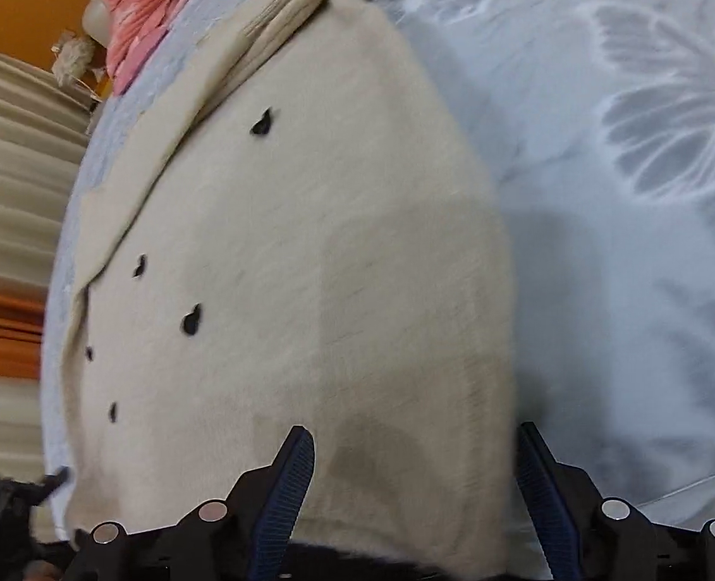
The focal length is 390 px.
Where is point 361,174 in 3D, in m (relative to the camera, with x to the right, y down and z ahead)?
(0.001, -0.046, 0.152)

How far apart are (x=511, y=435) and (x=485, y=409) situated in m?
0.01

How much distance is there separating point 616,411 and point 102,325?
0.41 meters

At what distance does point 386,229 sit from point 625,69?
0.373 ft

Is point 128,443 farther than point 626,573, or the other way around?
point 128,443

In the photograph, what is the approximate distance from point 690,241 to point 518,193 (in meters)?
0.06

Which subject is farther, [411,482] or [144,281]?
[144,281]

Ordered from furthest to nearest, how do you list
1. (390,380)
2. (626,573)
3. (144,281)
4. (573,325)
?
1. (144,281)
2. (390,380)
3. (573,325)
4. (626,573)

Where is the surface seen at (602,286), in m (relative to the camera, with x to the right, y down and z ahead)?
(0.070, -0.003, 0.097)

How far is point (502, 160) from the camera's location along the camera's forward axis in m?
0.13

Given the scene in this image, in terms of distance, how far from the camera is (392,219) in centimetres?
13.7

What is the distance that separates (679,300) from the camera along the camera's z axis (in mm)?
82

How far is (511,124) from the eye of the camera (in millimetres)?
129

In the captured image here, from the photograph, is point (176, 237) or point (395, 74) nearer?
point (395, 74)

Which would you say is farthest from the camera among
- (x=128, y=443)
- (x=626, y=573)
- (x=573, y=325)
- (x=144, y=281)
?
(x=144, y=281)

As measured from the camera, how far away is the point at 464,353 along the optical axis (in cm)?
11.1

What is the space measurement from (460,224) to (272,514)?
0.327ft

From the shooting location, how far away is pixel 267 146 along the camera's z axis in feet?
0.67

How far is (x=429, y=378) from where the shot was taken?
115 millimetres

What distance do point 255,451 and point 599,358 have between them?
13.6 cm

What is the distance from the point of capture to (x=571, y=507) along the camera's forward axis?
0.06 m

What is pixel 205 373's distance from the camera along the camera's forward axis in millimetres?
188

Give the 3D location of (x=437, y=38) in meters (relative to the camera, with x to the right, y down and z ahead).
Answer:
(0.035, -0.129, 0.166)
